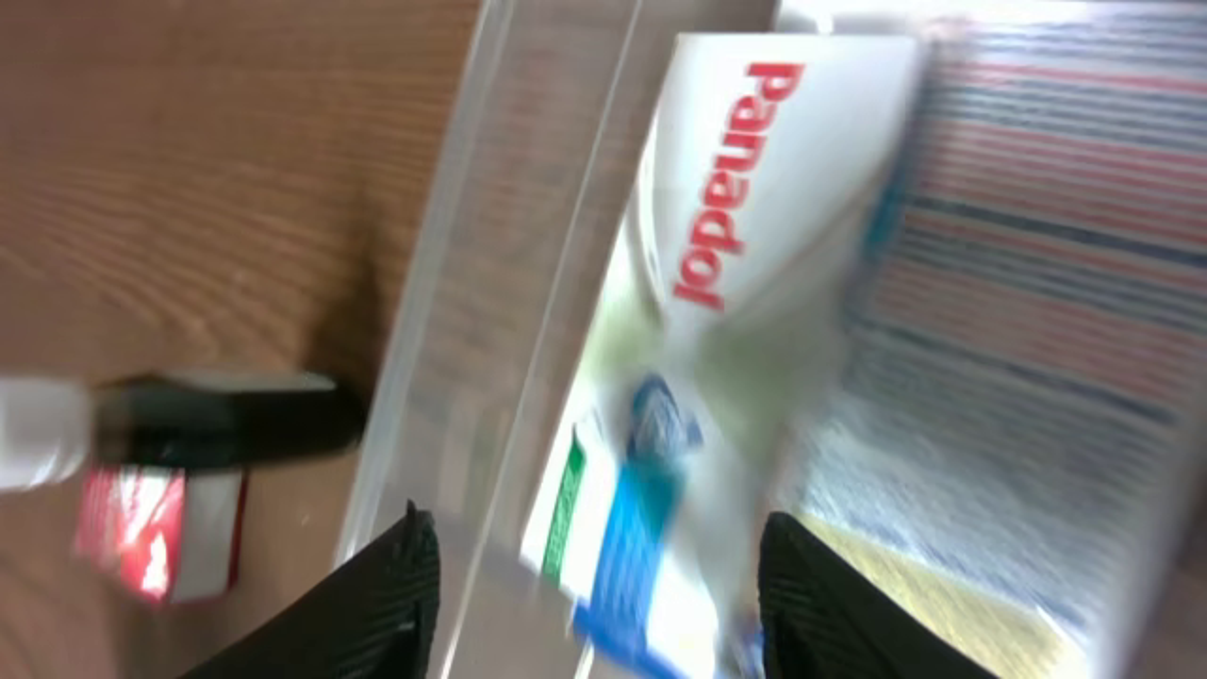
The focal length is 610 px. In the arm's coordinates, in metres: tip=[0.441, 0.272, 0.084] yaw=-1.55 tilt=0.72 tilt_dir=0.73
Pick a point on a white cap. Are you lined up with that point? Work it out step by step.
White cap: pixel (44, 404)
Spot straight below the gripper: (660, 532)
Gap right in the picture ≈ -0.165 m
Gap up in the picture ≈ 0.022 m
Picture right, in the arm's axes = (cos(yaw), sin(yaw)) = (cos(-1.55), sin(-1.55)) = (0.021, -1.000)
Picture up, in the arm's axes = (-sin(yaw), cos(yaw)) = (1.000, 0.021)
Move = gap right × picture right + gap up × picture up = -0.165 × (0.021, -1.000) + 0.022 × (1.000, 0.021) = (0.019, 0.165) m
Goal = tip + move = (0.441, 0.272) + (0.019, 0.165) = (0.460, 0.437) m
Distance to move = √(0.019² + 0.165²) = 0.166 m
Lined up (within 0.02 m)? 0.166 ≥ 0.02, so no
